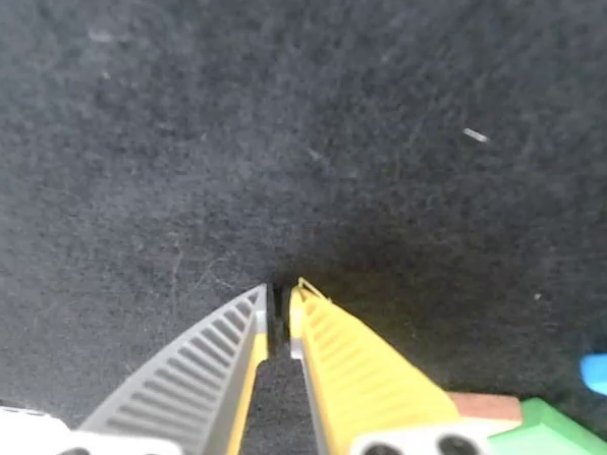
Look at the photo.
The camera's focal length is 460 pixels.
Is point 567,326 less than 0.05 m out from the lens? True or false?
False.
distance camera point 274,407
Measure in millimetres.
146 mm.
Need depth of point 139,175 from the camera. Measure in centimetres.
9.1 cm.
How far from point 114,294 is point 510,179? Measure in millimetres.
97 mm.
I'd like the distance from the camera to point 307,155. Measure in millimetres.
80 mm.
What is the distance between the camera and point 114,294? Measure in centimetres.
12.0 cm.
